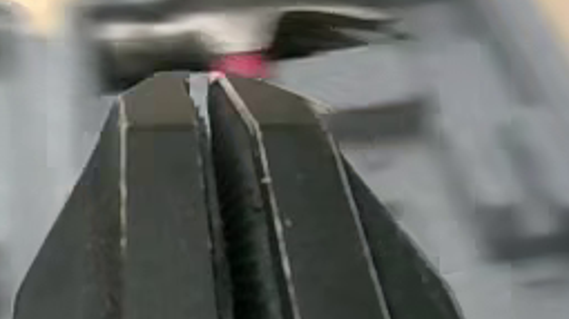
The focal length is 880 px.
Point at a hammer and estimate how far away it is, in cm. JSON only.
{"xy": [239, 27], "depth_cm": 22.7}
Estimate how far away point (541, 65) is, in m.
0.207
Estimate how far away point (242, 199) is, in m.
0.071
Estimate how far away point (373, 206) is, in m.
0.069
